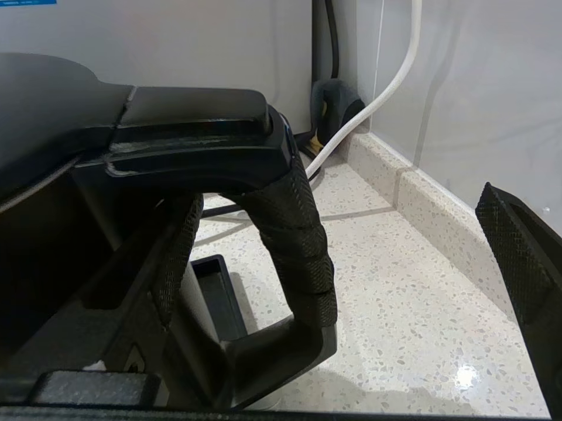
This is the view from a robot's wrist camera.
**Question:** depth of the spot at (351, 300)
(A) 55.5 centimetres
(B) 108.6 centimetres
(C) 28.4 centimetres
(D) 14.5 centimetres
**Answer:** C

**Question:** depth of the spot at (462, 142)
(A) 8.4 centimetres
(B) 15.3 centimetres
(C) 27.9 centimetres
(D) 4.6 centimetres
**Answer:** C

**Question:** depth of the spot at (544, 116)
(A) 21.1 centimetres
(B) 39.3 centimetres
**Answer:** A

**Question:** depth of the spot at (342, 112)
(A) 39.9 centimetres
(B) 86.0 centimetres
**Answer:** A

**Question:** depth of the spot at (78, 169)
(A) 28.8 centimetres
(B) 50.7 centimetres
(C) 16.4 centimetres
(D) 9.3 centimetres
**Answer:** D

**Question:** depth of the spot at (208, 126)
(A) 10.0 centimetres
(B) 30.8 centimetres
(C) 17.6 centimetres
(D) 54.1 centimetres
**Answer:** A

